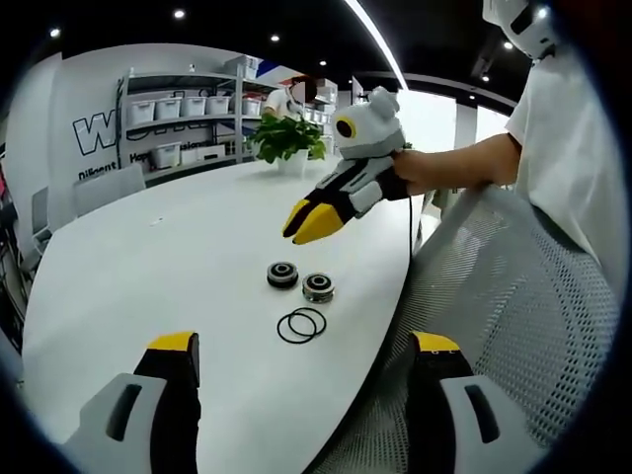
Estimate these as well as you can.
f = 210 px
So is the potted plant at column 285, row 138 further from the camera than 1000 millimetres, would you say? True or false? False.
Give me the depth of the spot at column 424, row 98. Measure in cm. That's 404.3 centimetres.
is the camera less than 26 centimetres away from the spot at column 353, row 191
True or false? True.
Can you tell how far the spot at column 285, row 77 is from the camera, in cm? The camera is 325.5 centimetres from the spot at column 285, row 77.
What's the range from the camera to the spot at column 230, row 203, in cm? Looks like 58.2 centimetres.
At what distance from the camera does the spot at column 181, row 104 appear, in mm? Maybe 1581 millimetres.
